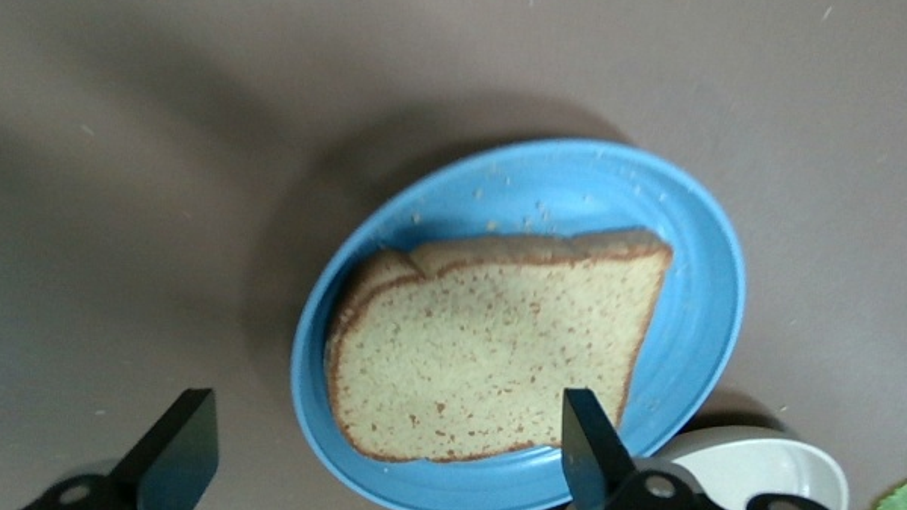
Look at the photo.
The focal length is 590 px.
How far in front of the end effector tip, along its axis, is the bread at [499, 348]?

around 7.8 cm

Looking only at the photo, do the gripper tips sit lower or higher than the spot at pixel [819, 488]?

higher

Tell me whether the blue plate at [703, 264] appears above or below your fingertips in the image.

above

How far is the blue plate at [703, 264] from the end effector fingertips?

around 16.1 cm

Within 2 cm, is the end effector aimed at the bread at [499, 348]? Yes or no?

no

